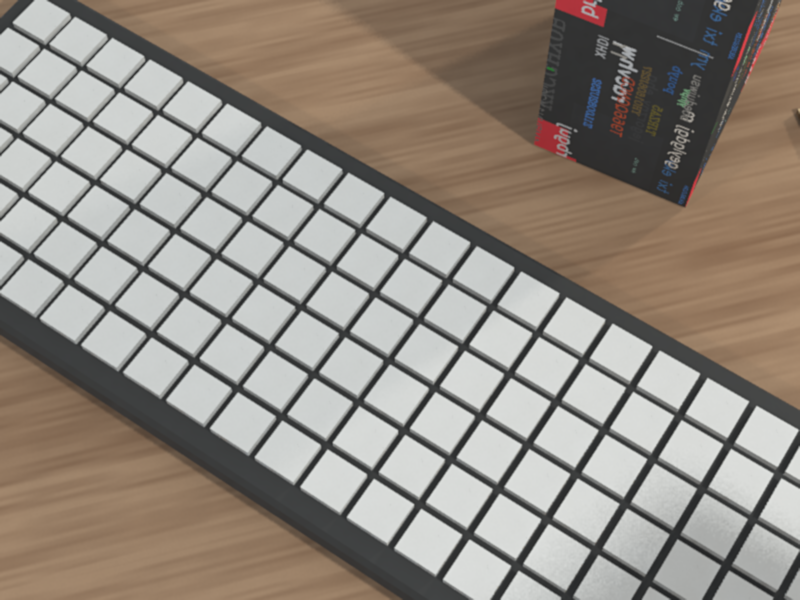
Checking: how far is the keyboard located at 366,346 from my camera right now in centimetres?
49.1cm
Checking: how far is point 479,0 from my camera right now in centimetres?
58.3cm
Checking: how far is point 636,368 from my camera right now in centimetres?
48.4cm
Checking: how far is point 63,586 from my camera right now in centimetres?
46.9cm
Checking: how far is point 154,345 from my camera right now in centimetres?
48.8cm
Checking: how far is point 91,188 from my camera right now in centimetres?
52.2cm
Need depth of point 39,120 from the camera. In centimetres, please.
53.2cm
